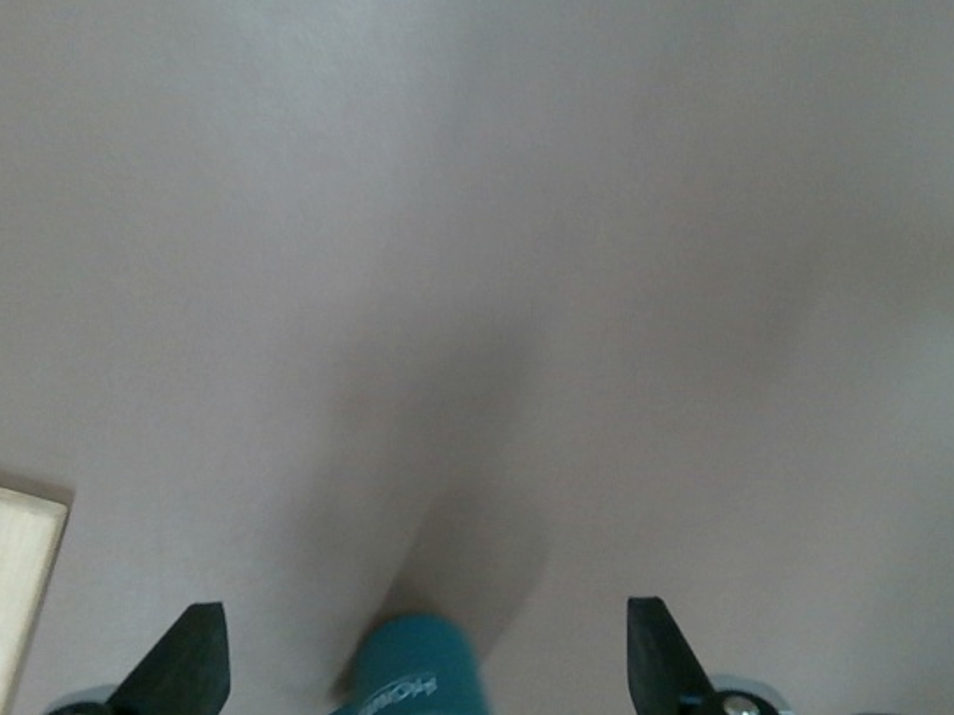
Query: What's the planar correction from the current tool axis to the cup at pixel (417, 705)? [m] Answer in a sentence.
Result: Getting the TCP in line with the cup at pixel (417, 705) takes 0.014 metres to the left and 0.119 metres down.
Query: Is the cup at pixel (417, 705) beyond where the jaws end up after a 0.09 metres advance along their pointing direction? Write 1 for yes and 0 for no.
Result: 1
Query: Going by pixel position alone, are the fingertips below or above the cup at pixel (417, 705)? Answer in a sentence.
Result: The fingertips appear above the cup at pixel (417, 705) in the shot.
